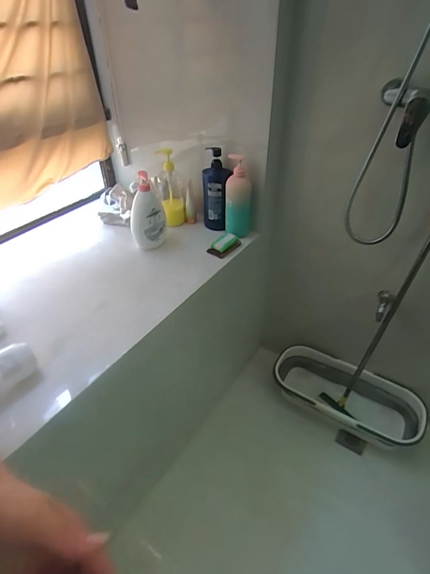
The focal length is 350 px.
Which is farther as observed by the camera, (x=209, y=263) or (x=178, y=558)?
(x=178, y=558)

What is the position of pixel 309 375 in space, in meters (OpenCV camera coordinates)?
(0.410, 0.381, 1.504)

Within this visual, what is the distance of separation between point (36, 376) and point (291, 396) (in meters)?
1.019

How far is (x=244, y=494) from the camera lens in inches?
55.57

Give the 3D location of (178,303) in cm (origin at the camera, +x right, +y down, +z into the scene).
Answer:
(-9.8, 4.4, 92.7)

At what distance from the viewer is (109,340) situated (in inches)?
33.45

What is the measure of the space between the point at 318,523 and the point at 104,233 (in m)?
1.321

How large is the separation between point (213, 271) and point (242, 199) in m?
0.290

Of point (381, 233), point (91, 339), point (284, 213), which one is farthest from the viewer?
point (284, 213)

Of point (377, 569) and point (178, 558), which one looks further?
point (178, 558)

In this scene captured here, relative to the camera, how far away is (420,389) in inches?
52.87

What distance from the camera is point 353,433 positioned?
1320 millimetres

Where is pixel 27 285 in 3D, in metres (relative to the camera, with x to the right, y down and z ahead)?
(-0.567, -0.006, 1.052)

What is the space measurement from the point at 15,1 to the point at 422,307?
1.543m

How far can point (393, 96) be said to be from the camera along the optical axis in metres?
0.855

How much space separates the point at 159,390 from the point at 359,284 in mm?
759

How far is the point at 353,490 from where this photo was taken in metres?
1.265

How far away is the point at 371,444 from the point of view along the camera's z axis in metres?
1.296

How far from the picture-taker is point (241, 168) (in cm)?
110.8

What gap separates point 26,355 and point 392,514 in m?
1.258

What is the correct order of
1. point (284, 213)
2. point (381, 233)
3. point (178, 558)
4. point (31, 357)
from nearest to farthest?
point (31, 357) → point (381, 233) → point (284, 213) → point (178, 558)

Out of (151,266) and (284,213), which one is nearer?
(151,266)

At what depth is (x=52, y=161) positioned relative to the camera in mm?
1195
